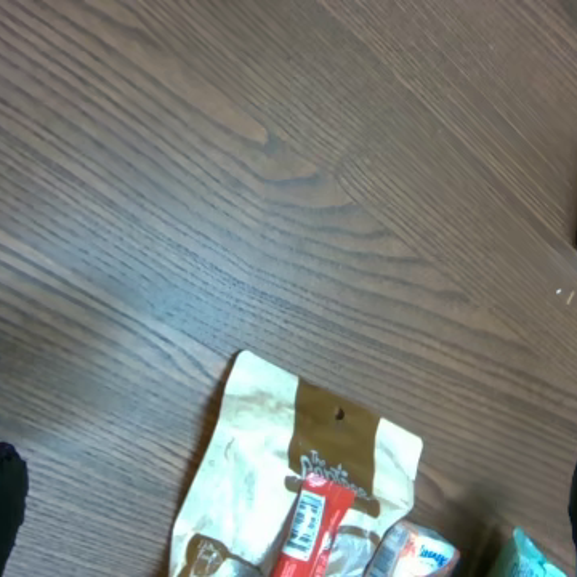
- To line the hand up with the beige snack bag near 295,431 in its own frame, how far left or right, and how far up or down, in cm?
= right: 0.3, down: 12.5
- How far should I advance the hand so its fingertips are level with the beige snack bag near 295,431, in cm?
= 15.3
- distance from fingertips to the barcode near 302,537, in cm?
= 19.9
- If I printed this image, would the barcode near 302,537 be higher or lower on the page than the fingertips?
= lower
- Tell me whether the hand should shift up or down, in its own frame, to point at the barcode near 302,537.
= down
